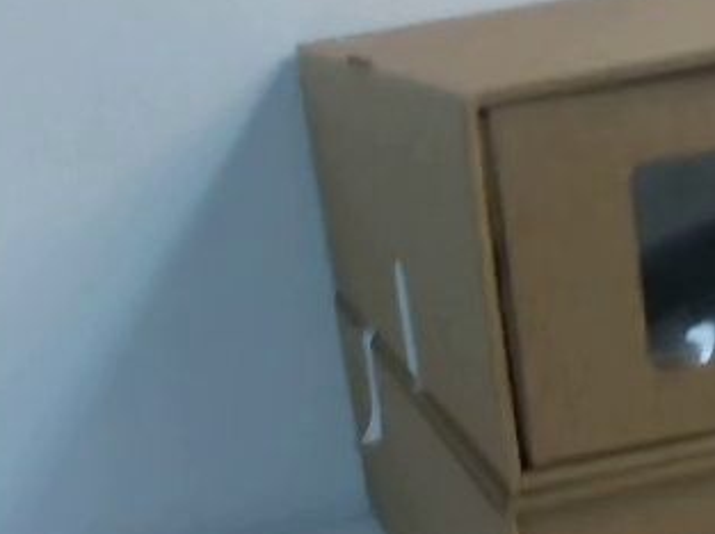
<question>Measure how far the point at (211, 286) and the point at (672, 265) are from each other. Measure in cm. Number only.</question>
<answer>35.6</answer>
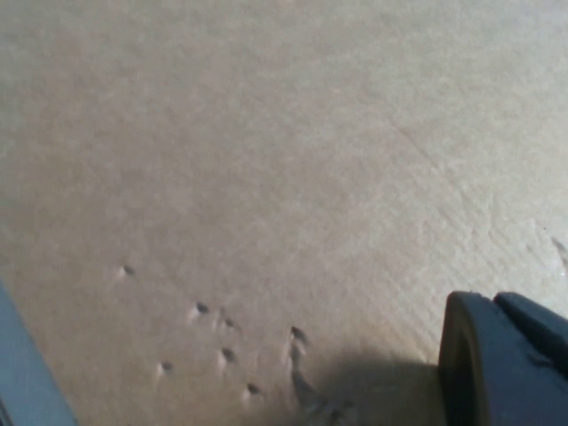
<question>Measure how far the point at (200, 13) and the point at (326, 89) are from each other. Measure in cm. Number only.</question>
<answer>4.6</answer>
